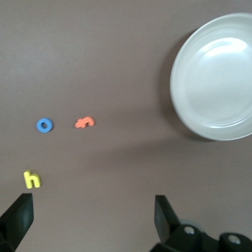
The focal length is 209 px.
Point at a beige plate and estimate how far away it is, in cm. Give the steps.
Position in the image: (226, 75)
Edges: (224, 15), (224, 140)
Span in pixels = 140 - 15 = 125 px
Physical span ≈ 19.8 cm
Depth = focal length · physical span / span in pixels = 209 · 19.8 / 125 = 33.1 cm
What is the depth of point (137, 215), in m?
0.405
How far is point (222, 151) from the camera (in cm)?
38.1
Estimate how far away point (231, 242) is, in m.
0.093
